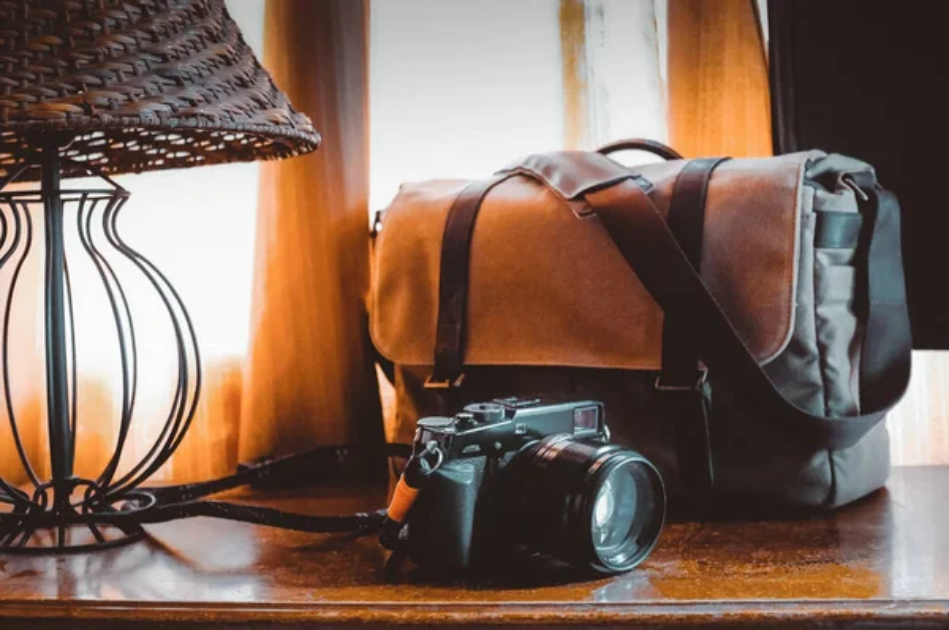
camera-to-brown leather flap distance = 111 cm
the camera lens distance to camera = 94 cm
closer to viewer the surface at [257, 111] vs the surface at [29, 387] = the surface at [257, 111]
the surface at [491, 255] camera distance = 115 cm
